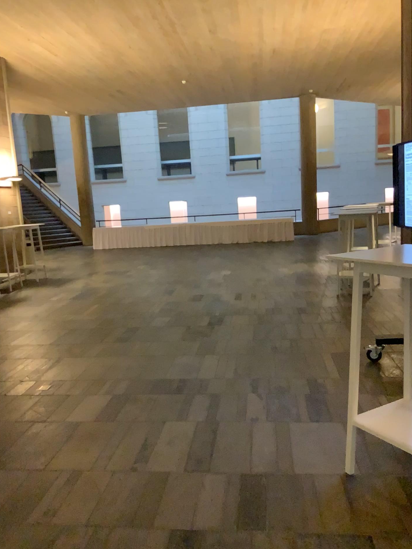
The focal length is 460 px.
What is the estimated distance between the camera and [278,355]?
4.38 metres

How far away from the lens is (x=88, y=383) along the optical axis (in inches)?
154

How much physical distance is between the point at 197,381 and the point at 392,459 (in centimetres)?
173

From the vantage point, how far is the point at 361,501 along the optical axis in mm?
2258

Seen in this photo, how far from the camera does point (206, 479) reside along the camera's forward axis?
250 cm

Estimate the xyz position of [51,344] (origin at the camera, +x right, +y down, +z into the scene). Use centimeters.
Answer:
(-166, 75, 497)

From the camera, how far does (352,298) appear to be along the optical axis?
2237 millimetres

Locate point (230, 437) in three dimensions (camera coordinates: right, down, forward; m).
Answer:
(0.15, 1.03, 2.92)

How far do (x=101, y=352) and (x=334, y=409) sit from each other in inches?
96.0

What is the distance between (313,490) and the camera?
2.36m

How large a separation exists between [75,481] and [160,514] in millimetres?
584

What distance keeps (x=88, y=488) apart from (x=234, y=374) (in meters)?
1.74

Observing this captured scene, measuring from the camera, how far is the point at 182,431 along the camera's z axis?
3.04m

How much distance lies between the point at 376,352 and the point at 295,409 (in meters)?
1.20

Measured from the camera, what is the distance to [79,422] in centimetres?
324

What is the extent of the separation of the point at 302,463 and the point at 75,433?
1487 mm

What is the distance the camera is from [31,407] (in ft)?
11.6

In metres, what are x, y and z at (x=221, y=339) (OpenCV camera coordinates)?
(0.17, 0.70, 4.95)
